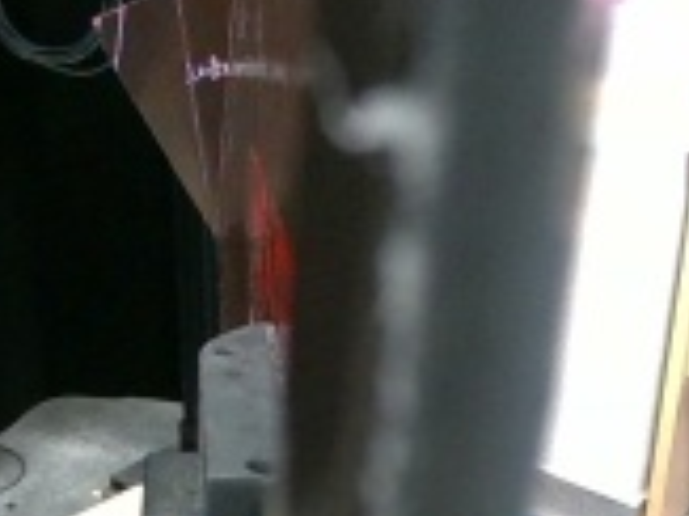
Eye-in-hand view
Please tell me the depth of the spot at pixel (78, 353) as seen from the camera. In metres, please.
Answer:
It's about 1.769 metres away.
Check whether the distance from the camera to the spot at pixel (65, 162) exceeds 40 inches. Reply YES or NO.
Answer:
YES.
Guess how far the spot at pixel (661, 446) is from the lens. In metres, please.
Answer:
The depth is 1.570 metres.
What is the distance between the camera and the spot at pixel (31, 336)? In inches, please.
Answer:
Somewhere near 65.8 inches.
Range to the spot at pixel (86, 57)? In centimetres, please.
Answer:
155.3 centimetres from the camera.
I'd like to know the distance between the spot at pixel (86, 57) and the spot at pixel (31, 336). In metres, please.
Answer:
Roughly 0.524 metres.
